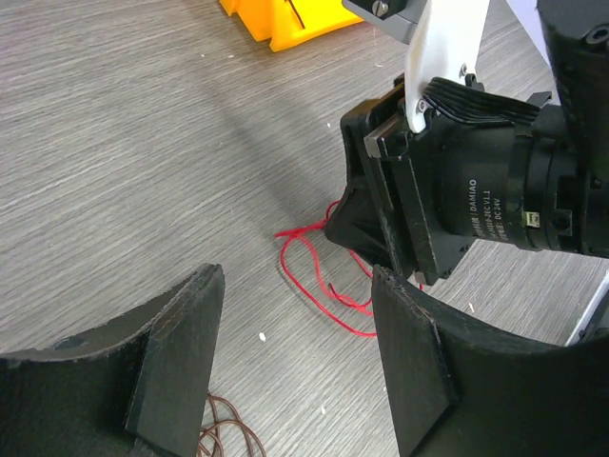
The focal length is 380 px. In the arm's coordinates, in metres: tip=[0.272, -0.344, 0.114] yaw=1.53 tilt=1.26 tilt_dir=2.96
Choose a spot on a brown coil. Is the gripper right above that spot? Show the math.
Brown coil: at (229, 429)
Going straight down, the gripper lands at: (237, 309)
Error right in the image ≈ 0.000 m
Error up in the image ≈ -0.067 m
Image right, in the arm's axes = (cos(yaw), sin(yaw)) = (cos(1.53), sin(1.53)) = (0.041, 0.999)
Image up, in the arm's axes = (-sin(yaw), cos(yaw)) = (-0.999, 0.041)
Move = error right · image right + error up · image up = 0.000 · (0.041, 0.999) + (-0.067) · (-0.999, 0.041) = (0.067, -0.003) m
Target = tip + move = (0.272, -0.344) + (0.067, -0.003) = (0.339, -0.347) m
Length of the move = √(0.067² + (-0.003)²) = 0.067 m
Lined up (within 0.02 m)? 0.067 ≥ 0.02, so no
